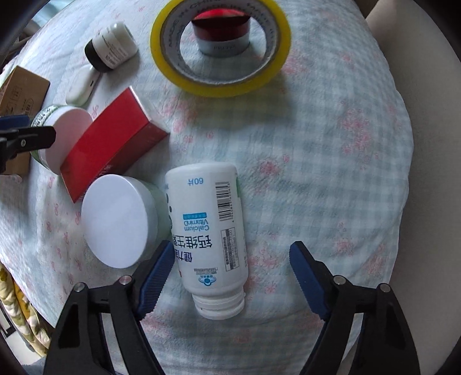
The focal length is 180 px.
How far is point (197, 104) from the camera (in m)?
0.141
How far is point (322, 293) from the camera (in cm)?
6.5
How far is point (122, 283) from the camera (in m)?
0.069
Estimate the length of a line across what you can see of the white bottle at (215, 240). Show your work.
Actual span ≈ 4.9 cm
Opposite edges: (174, 246), (244, 236)
Apparent span = √((244 − 174)² + (246 − 236)²) = 71 px
